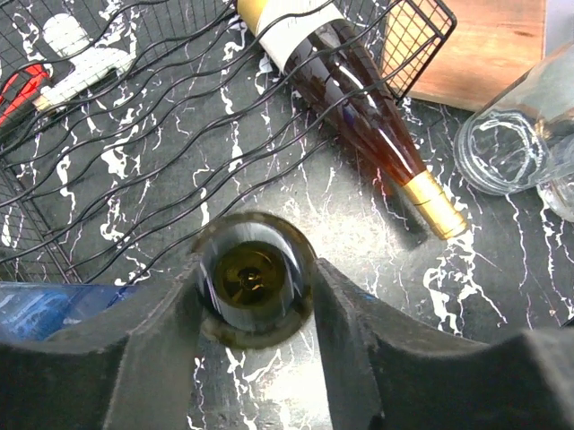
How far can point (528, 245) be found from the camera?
410mm

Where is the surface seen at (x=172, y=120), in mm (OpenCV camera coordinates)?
(-121, -100, 404)

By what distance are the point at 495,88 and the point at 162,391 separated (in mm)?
458

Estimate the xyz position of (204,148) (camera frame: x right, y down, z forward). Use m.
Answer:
(-0.086, -0.070, 0.401)

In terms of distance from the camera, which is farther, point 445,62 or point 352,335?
point 445,62

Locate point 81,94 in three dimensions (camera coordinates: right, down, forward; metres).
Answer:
(-0.219, -0.128, 0.398)

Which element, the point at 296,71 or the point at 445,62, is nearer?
the point at 296,71

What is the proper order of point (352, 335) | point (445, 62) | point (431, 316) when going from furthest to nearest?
point (445, 62), point (431, 316), point (352, 335)

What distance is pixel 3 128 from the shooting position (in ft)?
1.220

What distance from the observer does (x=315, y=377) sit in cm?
36.8

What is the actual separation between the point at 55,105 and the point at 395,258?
14.78 inches

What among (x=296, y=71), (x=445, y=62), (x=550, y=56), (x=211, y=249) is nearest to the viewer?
(x=211, y=249)

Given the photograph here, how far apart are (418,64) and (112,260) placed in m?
0.368

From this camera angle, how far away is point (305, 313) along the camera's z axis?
137mm

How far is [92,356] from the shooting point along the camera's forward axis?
0.174 feet

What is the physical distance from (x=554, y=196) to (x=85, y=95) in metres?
0.505

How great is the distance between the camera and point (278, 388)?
0.364 metres

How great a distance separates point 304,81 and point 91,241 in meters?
0.260

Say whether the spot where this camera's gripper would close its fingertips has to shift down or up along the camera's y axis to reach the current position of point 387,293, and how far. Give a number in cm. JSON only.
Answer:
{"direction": "down", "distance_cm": 5.8}

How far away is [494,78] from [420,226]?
0.182 meters

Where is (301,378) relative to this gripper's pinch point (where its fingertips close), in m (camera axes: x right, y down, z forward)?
(0.025, 0.136, 0.218)

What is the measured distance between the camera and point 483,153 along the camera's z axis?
379mm

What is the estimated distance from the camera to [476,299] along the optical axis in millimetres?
395

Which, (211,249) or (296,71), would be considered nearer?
(211,249)

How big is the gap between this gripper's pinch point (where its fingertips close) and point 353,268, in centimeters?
25.7

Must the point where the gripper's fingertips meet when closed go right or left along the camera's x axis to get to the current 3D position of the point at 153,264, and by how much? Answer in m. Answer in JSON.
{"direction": "left", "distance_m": 0.120}

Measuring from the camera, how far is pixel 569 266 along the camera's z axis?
0.409m
